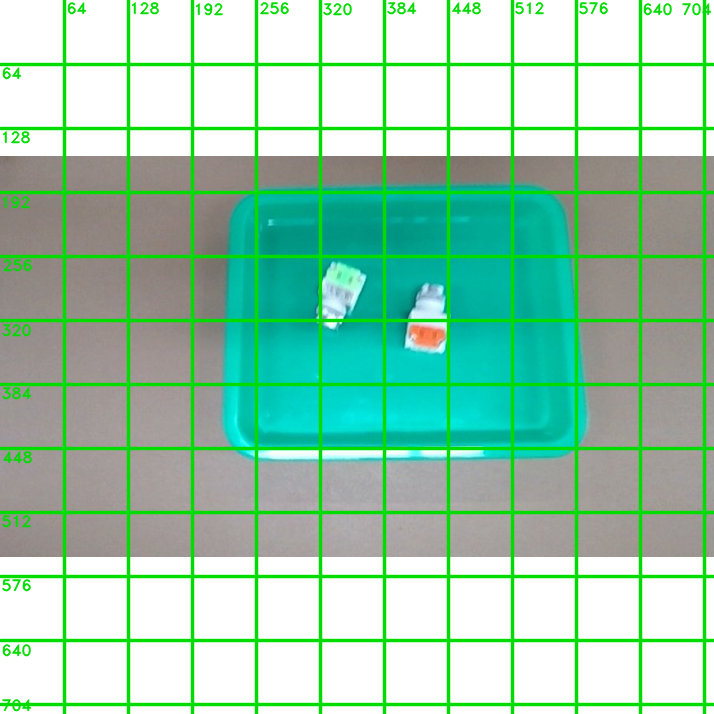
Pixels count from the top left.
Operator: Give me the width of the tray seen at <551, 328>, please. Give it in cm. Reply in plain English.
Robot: The tray seen at <551, 328> is approximately 33.2 centimetres in width.
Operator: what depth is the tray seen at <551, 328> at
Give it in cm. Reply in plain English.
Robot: As far as I can tell, the tray seen at <551, 328> is 48.2 centimetres from the camera.
